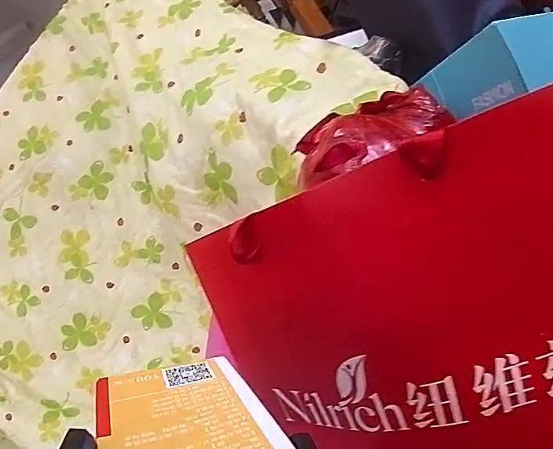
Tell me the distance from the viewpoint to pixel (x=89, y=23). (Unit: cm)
approximately 127 centimeters
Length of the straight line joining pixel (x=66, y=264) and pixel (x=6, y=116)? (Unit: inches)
approximately 20 inches
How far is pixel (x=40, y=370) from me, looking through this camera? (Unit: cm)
approximately 106 centimeters
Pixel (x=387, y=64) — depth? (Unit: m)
approximately 0.70 meters
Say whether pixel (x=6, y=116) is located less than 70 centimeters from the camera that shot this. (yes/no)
no
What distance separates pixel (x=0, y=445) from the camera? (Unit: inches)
approximately 40 inches
